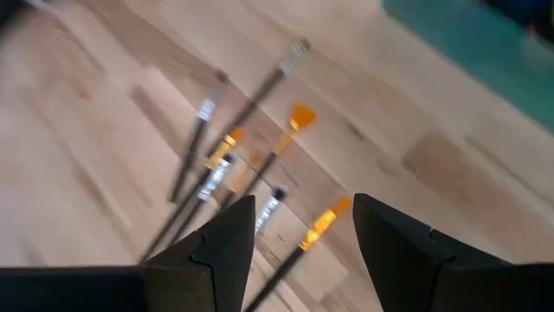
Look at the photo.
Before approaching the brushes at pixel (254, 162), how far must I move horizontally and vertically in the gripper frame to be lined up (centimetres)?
left 3.6, then down 3.6
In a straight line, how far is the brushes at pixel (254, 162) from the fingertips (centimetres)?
14.4
